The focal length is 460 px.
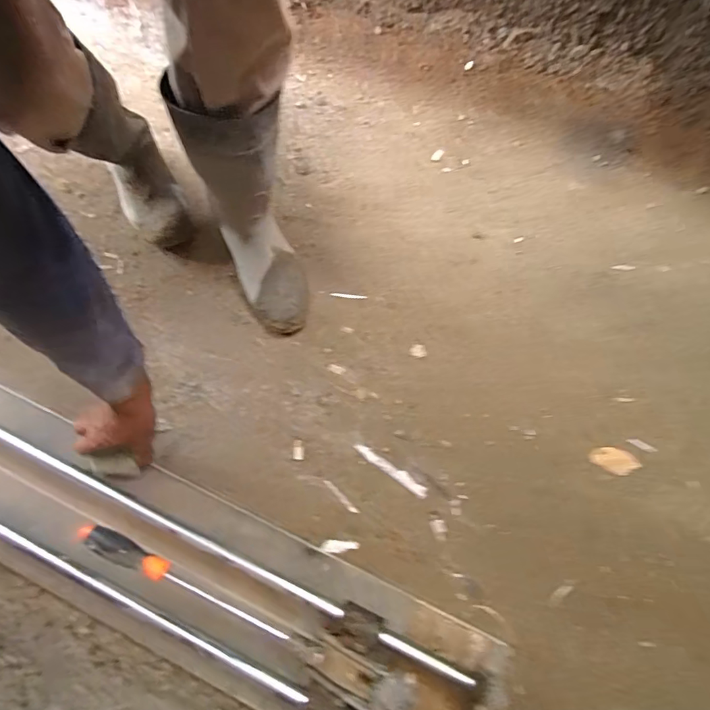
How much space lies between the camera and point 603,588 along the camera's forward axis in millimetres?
660

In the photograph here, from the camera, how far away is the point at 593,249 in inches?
33.27

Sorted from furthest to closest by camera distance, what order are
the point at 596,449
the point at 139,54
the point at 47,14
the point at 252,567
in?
1. the point at 139,54
2. the point at 596,449
3. the point at 252,567
4. the point at 47,14

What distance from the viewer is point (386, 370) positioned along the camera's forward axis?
76.0 centimetres

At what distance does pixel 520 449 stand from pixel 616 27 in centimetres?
85.8

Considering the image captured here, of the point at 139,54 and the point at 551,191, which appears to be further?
the point at 139,54

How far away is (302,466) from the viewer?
0.710m

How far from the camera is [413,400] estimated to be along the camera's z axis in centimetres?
74.2

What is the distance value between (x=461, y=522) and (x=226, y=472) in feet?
1.203

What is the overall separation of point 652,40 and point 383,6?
1.822 ft

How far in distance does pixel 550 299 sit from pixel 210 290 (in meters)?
0.598

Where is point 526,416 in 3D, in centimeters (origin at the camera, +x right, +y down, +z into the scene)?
(27.5, 9.9, 73.5)

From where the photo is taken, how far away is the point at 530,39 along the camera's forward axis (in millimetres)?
975

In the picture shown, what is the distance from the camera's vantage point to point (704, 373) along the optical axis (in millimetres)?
758

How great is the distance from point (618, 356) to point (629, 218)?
296mm

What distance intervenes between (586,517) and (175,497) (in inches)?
23.80

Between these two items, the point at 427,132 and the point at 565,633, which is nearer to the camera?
the point at 565,633

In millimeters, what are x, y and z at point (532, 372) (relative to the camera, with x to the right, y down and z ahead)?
(295, 29, 758)

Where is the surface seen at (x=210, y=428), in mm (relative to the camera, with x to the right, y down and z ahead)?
(-231, 118, 728)

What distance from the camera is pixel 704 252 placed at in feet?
2.689

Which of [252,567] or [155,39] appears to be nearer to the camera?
[252,567]

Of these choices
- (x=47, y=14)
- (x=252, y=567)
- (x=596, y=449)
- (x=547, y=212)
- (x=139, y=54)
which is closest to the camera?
(x=47, y=14)

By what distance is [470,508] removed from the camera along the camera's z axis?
2.284ft
